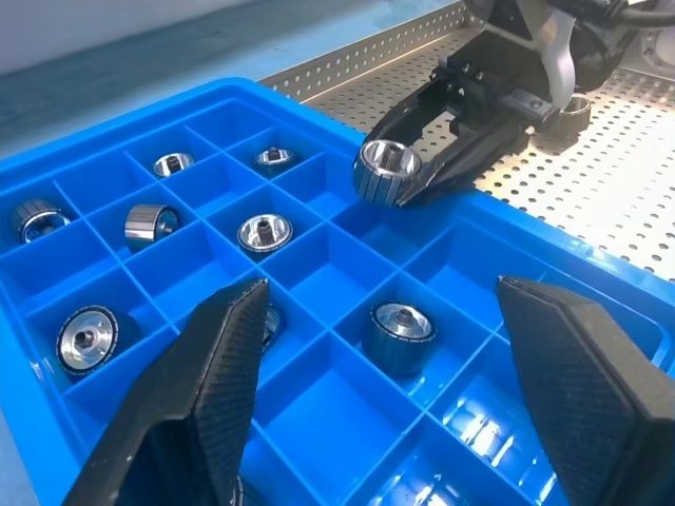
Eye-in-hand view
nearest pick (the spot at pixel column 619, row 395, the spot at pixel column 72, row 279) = the spot at pixel column 619, row 395
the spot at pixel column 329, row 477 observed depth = 17.7 cm
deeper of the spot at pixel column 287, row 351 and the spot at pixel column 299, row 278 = the spot at pixel column 299, row 278
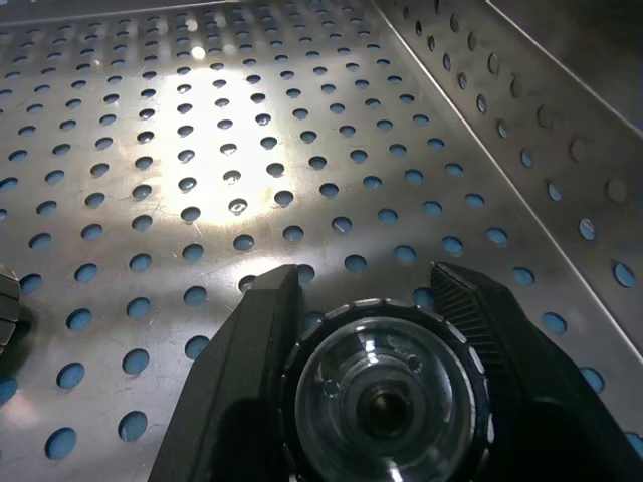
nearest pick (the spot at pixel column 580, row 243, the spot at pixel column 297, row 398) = the spot at pixel column 297, row 398
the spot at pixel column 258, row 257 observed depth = 12.3 cm
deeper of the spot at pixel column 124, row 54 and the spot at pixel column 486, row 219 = the spot at pixel column 124, row 54
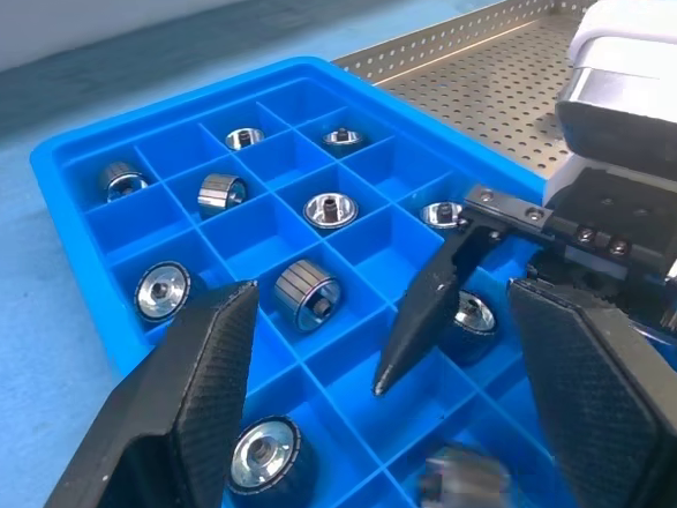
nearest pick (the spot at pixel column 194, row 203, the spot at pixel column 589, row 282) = the spot at pixel column 589, row 282
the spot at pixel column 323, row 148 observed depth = 34.5 cm
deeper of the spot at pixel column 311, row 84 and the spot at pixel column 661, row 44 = the spot at pixel column 311, row 84
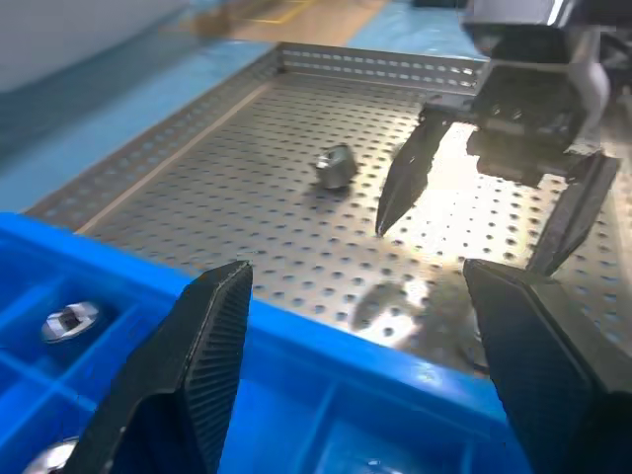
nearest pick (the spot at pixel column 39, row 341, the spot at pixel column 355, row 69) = the spot at pixel column 39, row 341
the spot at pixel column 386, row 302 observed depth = 24.8 cm
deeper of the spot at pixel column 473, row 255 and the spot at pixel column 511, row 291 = the spot at pixel column 473, row 255
